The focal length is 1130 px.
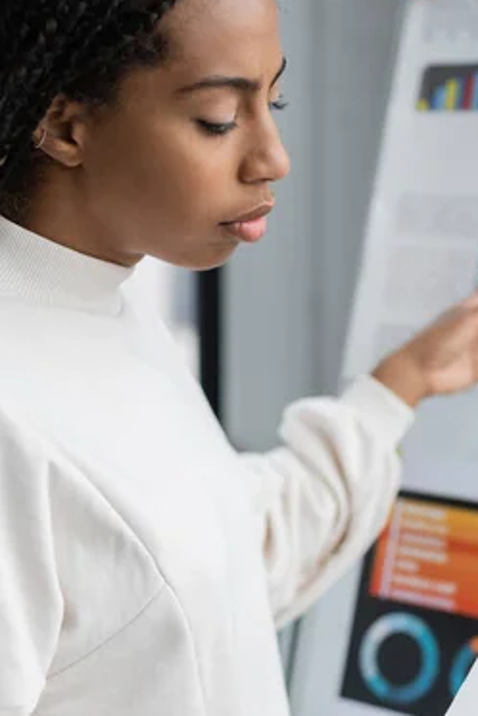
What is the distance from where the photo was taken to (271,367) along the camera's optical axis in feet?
5.97

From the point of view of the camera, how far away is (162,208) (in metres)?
0.71

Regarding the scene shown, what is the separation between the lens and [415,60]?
1.25 m

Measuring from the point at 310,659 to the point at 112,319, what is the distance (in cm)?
56

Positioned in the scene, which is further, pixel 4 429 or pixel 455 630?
pixel 455 630

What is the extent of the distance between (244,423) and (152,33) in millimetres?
1214

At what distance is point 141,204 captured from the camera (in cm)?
71

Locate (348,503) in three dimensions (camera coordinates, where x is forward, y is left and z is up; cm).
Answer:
(101, -10, -13)

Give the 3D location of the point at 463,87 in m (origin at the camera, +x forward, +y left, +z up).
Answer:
(1.22, -0.24, 0.29)

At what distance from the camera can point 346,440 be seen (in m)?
1.00

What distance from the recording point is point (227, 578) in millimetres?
772

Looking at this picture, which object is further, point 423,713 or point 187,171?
point 423,713

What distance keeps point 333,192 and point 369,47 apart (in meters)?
0.22

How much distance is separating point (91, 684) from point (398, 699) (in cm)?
51

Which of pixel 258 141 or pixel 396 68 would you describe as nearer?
pixel 258 141

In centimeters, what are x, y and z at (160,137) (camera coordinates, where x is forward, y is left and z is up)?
(69, 5, 13)

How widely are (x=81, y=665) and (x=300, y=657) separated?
1.82ft

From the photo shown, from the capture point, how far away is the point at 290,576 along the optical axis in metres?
0.99

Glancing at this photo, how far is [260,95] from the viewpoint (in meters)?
0.71

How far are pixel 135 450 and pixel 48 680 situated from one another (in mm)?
154

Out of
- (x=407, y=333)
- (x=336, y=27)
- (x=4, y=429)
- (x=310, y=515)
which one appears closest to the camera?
(x=4, y=429)

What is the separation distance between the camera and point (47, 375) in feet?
2.33

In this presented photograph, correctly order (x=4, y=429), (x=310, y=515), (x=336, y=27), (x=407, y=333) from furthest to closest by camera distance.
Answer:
1. (x=336, y=27)
2. (x=407, y=333)
3. (x=310, y=515)
4. (x=4, y=429)
